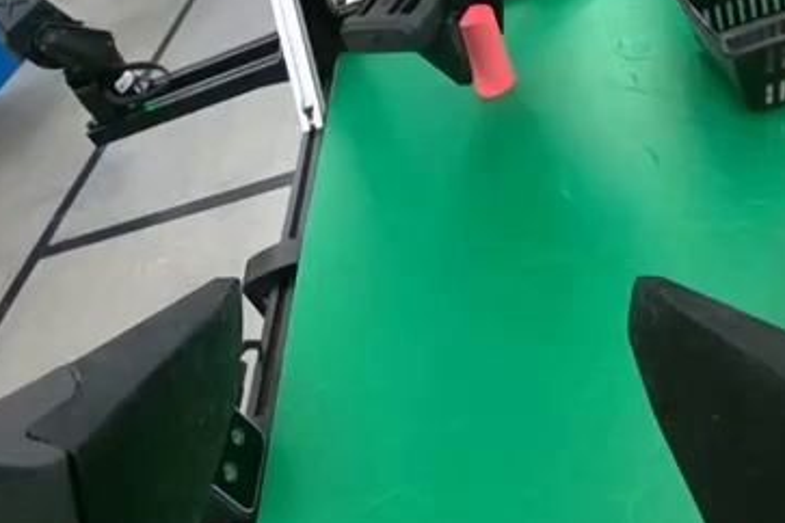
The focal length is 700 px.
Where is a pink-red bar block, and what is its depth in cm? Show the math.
Pixel: (491, 70)
Endpoints: (471, 8), (499, 95)
Apparent size = √((499 − 471)² + (95 − 8)²) = 91 px
True size ≈ 6.5 cm
Depth = focal length × true size ÷ apparent size = 700 × 6.5 ÷ 91 = 50.0 cm
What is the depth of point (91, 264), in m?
2.11
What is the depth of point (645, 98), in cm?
42.5
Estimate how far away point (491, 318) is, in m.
0.35
